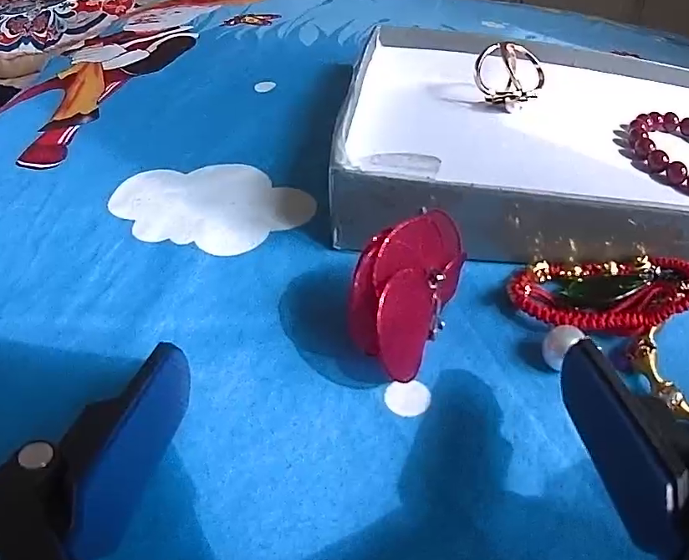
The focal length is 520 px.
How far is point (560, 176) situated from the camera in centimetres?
21.8

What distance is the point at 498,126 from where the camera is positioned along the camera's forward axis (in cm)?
25.1

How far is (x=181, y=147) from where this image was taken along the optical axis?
0.239 meters

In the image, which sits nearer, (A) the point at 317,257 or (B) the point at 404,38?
(A) the point at 317,257

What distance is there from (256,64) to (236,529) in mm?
288

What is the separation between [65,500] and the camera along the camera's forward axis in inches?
2.73

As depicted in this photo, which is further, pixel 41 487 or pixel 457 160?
pixel 457 160

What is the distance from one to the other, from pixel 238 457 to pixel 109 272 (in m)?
0.089

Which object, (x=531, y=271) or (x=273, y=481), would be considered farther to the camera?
(x=531, y=271)

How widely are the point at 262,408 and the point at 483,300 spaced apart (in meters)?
0.079

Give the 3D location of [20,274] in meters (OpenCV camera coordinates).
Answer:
(-0.125, 0.002, 0.171)

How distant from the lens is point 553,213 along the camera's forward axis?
0.160 meters

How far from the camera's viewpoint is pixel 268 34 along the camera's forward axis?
1.179 ft

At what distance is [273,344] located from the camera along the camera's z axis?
0.505 ft

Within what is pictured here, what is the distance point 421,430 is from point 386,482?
0.018 metres

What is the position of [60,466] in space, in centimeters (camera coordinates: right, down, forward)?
(-4.7, 3.2, 7.2)

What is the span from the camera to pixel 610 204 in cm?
15.4

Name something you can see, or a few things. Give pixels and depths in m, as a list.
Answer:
- red disc ornament [402, 292]: 0.125 m
- bed [228, 497]: 0.119 m
